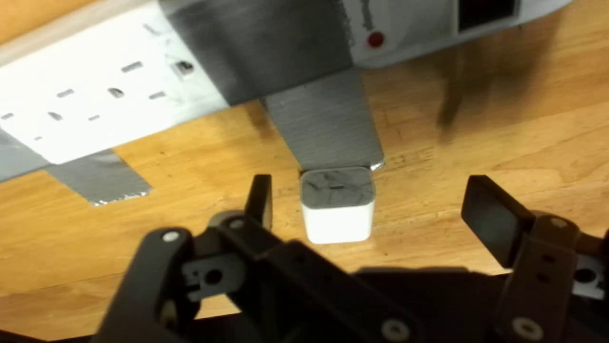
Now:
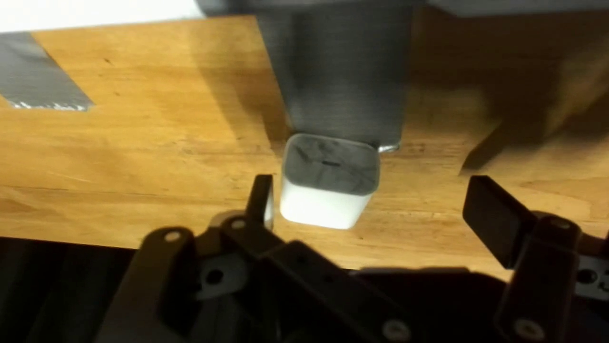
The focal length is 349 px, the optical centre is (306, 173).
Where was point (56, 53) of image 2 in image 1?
[127, 156]
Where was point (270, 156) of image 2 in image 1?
[290, 196]
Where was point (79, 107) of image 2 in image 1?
[142, 193]
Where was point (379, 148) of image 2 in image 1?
[371, 168]
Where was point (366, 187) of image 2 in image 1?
[366, 198]
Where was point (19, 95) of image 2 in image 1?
[99, 195]
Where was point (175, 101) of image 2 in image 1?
[212, 170]
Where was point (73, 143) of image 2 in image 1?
[137, 225]
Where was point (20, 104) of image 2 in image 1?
[99, 202]
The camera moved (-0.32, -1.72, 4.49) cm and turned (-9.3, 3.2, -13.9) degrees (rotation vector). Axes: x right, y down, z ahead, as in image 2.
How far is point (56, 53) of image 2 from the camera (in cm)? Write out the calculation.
Same point in image 1: (127, 156)
Lens distortion: small
With the camera's turn undone = (127, 156) rotated by (9.3, -3.2, 13.9) degrees = (113, 49)
Shift in x = 113 - 56 = 57 px
Pixels from centre = 113 - 306 = -193 px
Depth = (focal length × move right - pixels from centre × move ahead) / shift = (349 × (-0.32) - (-193) × 4.49) / 57 = (-111.68 - (-866.57)) / 57 = 754.89 / 57 = 13.2 cm
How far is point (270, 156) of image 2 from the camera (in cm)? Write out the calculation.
Same point in image 1: (290, 196)
Lens distortion: small
With the camera's turn undone = (290, 196) rotated by (9.3, -3.2, 13.9) degrees = (272, 133)
Shift in y = 133 - 156 = -23 px
Pixels from centre = 133 - 173 = -40 px
Depth = (focal length × move down - pixels from centre × move ahead) / shift = (349 × (-1.72) - (-40) × 4.49) / (-23) = (-600.28 - (-179.6)) / (-23) = -420.68 / (-23) = 18.3 cm
